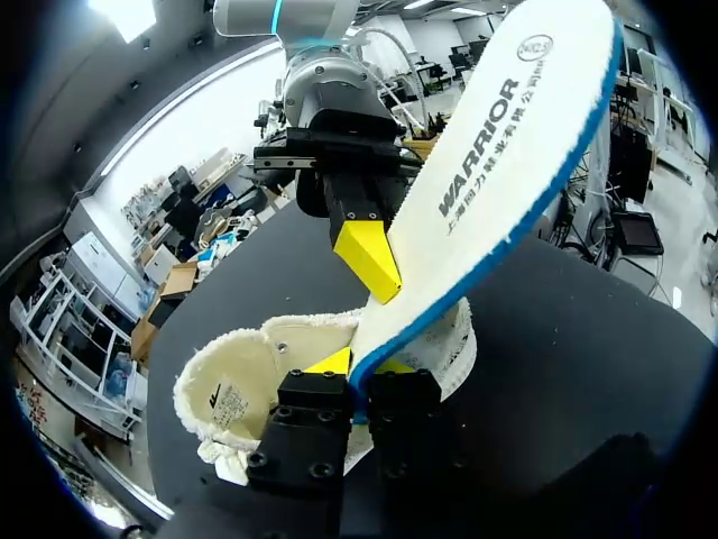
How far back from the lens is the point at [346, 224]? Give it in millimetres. Depth: 114 mm.
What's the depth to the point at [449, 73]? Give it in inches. Somewhere near 176.8 in.
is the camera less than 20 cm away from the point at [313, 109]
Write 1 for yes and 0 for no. 1
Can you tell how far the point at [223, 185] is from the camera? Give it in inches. About 133.6 in from the camera.
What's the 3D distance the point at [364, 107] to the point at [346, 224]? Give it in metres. They're about 0.105 m apart.
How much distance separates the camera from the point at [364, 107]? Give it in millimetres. Depth: 150 mm.
